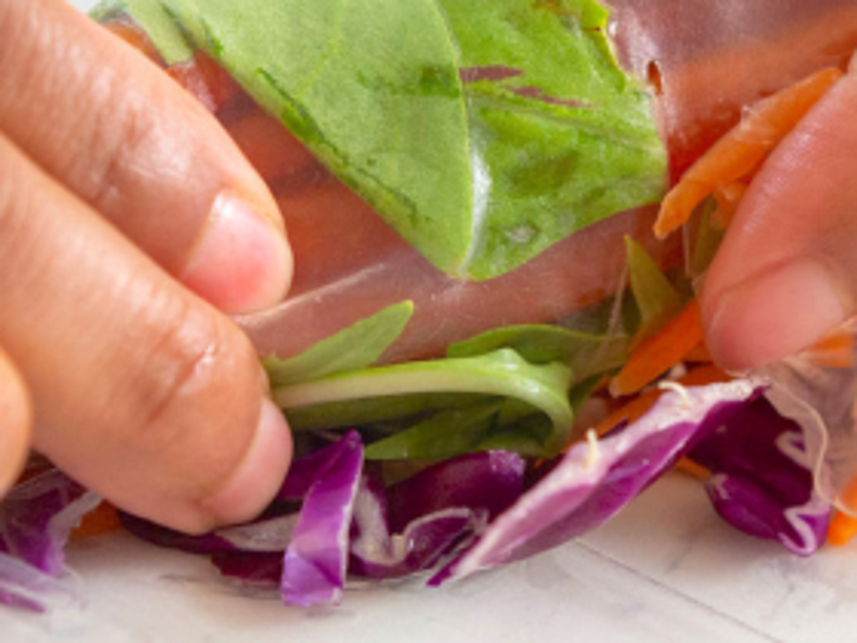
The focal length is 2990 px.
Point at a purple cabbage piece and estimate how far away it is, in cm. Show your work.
Location: (598, 479)
Edges: (433, 583), (757, 381)
Size in the image = √((757 - 433)² + (583 - 381)²) = 382 px
Actual size ≈ 3.2 cm
Depth = focal length · actual size / size in the image = 2990 · 3.2 / 382 = 25.0 cm
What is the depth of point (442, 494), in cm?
25.5
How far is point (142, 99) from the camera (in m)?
0.241
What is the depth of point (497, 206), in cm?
25.1
